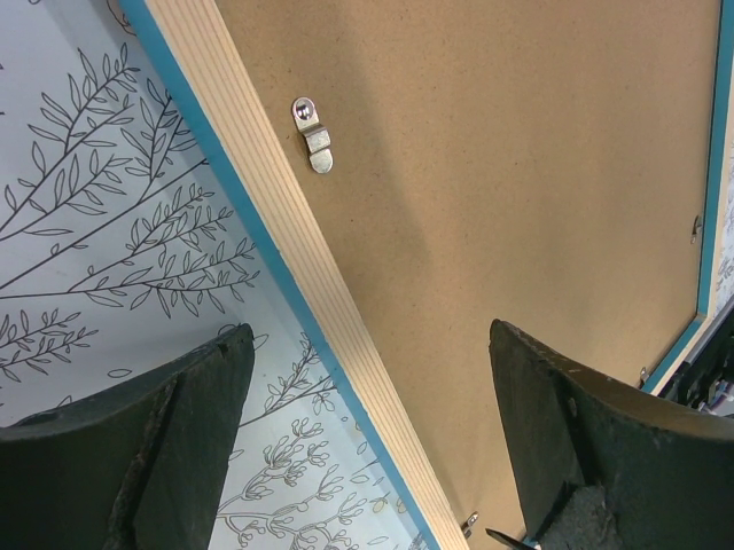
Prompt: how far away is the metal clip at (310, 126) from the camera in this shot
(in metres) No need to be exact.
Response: 0.13 m

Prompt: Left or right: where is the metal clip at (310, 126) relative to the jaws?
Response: left

